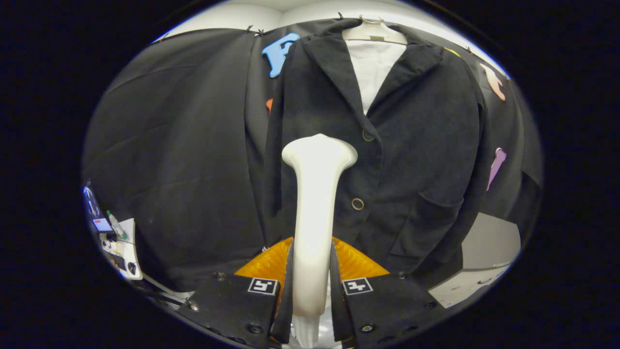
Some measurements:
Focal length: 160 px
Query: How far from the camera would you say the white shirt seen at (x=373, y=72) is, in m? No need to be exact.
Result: 0.19 metres.
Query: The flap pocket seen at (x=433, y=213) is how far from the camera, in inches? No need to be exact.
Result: 7 inches.
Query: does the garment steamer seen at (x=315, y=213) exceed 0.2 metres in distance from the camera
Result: No.
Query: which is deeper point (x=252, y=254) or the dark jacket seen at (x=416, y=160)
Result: Point (x=252, y=254).
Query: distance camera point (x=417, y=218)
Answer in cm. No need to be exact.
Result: 20 centimetres.
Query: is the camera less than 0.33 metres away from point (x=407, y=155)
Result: Yes.
